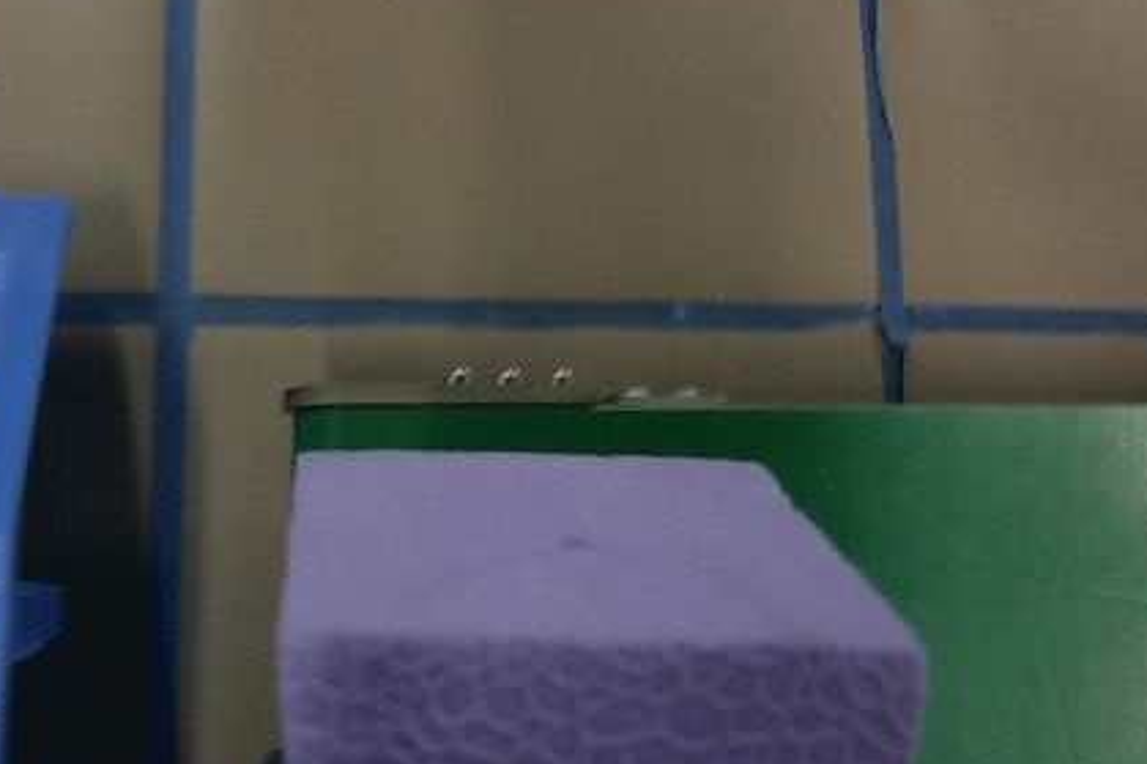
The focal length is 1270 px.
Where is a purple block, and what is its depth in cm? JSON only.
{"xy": [603, 713], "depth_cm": 12.1}
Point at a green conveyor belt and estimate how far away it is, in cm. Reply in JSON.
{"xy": [1104, 570], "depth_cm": 37.2}
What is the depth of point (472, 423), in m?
0.341
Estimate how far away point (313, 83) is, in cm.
41.0
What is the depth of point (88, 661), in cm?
36.7
